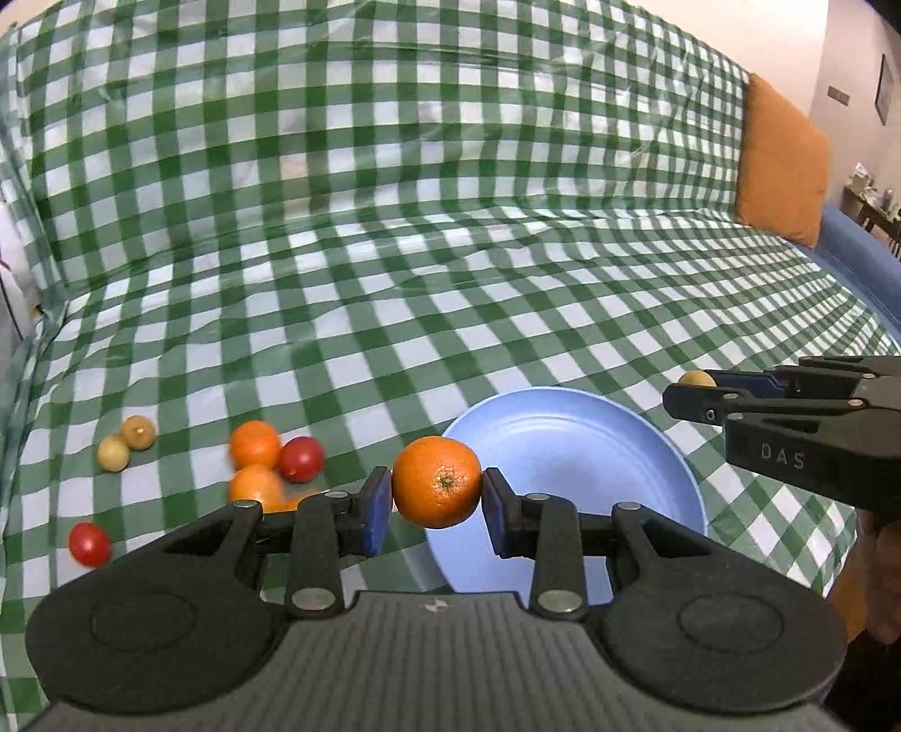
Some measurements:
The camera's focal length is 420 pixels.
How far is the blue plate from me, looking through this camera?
About 0.301 metres.
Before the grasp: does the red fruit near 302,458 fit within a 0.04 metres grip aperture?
Yes.
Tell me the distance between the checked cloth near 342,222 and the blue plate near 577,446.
About 0.395 metres.
